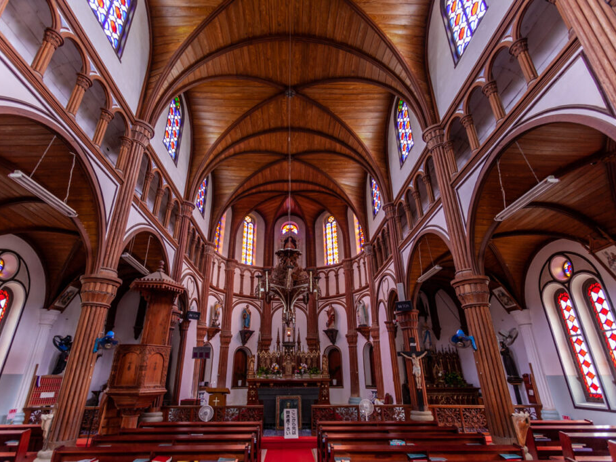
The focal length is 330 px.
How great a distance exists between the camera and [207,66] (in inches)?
481

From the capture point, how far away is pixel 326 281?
72.1 feet

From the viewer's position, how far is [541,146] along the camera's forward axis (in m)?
7.14

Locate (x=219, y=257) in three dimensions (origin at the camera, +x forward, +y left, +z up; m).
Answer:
(20.01, 5.45, -1.61)

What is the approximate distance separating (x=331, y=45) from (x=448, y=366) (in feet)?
51.4

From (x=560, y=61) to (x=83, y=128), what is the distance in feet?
35.2

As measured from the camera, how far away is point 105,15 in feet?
26.9

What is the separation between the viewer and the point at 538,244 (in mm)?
12388

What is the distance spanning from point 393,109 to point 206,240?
11.6 m

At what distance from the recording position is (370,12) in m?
10.7

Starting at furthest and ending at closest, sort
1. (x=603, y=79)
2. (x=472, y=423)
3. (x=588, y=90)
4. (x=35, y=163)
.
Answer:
(x=472, y=423), (x=35, y=163), (x=588, y=90), (x=603, y=79)

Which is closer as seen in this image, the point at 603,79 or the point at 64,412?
the point at 603,79

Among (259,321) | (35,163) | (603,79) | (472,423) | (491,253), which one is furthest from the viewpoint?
(259,321)

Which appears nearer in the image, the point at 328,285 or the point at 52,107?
the point at 52,107

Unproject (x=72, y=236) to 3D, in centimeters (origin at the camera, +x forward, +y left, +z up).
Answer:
(1111, 820, -20)

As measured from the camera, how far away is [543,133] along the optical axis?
6676 millimetres

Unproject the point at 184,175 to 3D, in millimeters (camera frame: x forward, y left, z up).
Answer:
(14614, 5591, 2496)

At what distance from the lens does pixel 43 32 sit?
685 centimetres

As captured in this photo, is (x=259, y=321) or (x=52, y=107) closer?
(x=52, y=107)

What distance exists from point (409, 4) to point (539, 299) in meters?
11.5

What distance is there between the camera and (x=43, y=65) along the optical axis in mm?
6024

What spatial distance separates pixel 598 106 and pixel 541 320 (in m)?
10.6

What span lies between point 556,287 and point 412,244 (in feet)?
17.7
